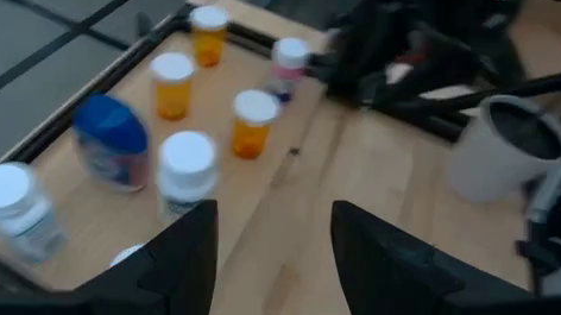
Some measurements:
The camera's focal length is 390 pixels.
The spot at 480,170 vs the spot at 120,172: is the first one nearer the camera? (yes/no) Answer: No.
Compute the depth of the spot at 136,289 in camera coordinates. (Unit: m) Answer: 0.058
Is the spot at 184,107 less than 0.3m from the camera? (yes/no) Answer: No.
How much distance separates the camera from the spot at 73,52? (Unit: m) Answer: 1.852
Report the depth value at the spot at 294,210. (Unit: m) Answer: 0.576
Need depth of the spot at 61,23 from the camera. (Unit: m) Answer: 1.969
